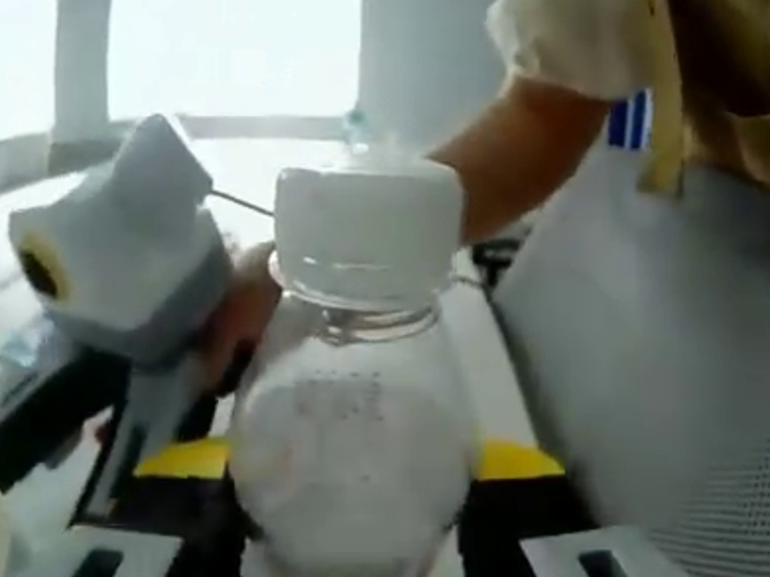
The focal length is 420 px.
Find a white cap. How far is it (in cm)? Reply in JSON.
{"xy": [365, 231], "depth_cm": 6.9}
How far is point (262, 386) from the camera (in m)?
0.08
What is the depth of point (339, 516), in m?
0.07
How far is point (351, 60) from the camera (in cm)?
222.1
